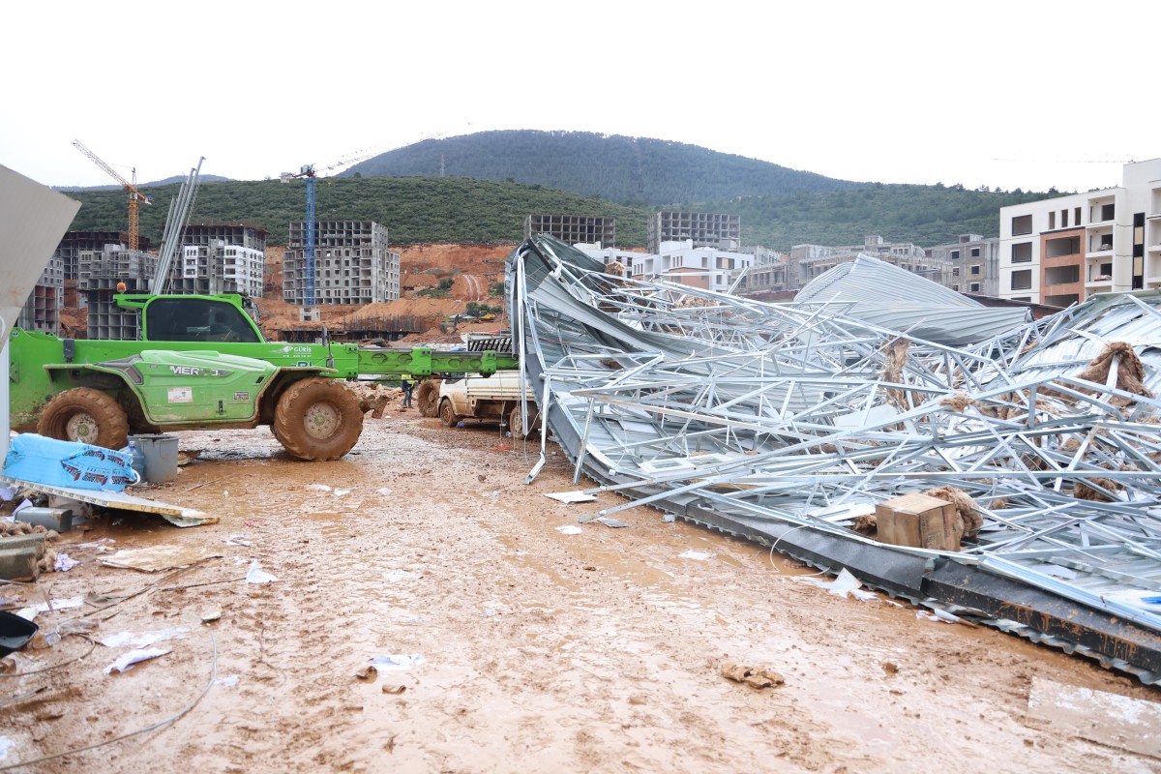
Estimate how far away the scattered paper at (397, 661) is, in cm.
389.5
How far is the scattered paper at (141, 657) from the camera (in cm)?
385.7
